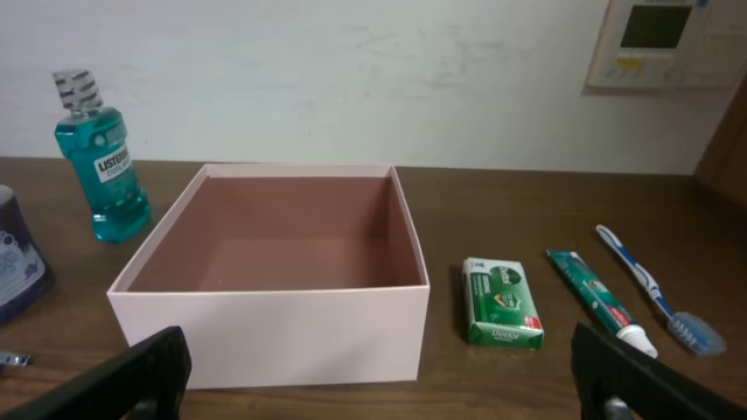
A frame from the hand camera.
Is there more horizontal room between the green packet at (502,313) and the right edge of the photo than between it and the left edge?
no
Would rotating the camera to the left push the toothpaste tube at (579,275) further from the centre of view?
yes
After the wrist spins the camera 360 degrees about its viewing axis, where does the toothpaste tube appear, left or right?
right
